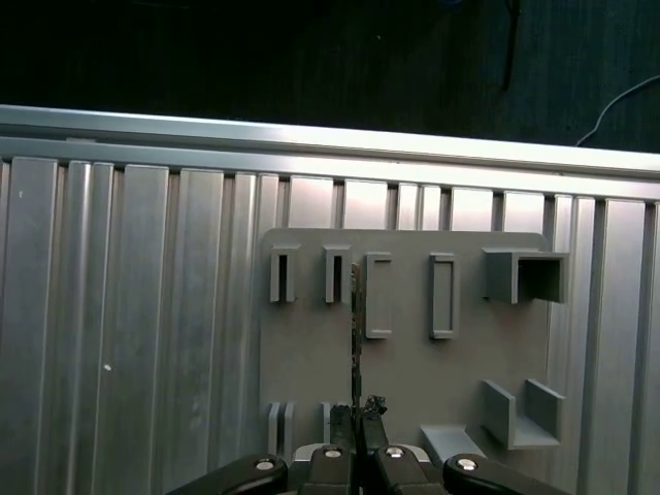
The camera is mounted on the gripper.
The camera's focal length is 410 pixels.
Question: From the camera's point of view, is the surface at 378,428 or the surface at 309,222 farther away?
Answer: The surface at 309,222

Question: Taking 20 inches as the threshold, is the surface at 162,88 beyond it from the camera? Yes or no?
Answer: Yes

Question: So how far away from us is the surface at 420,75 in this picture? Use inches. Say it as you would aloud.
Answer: Forty-four inches

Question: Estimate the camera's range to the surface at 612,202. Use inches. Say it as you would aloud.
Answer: Twelve inches

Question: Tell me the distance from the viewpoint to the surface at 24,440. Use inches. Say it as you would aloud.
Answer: Eleven inches

